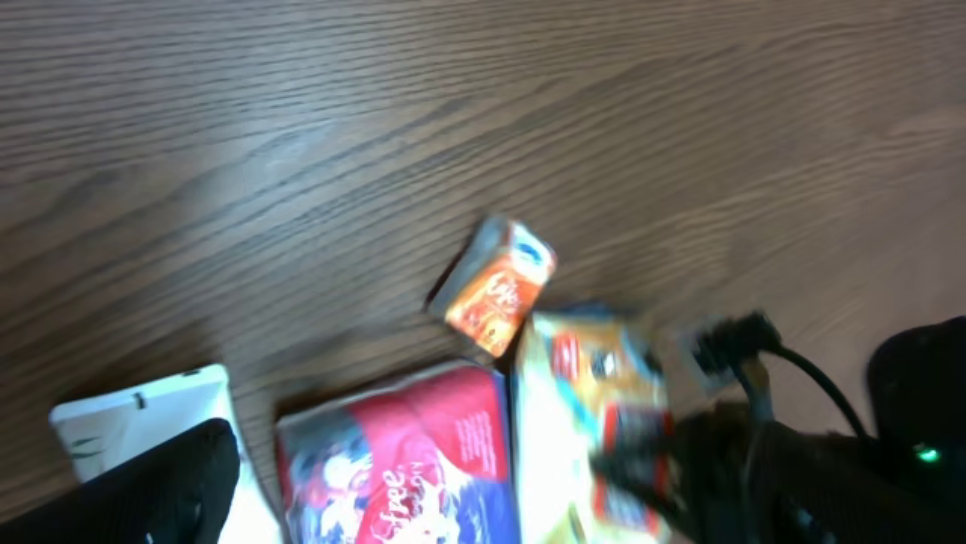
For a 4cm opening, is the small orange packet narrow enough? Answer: No.
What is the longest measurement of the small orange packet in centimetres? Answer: Estimated 7.6cm.
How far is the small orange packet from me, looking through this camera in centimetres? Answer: Estimated at 29.2cm.
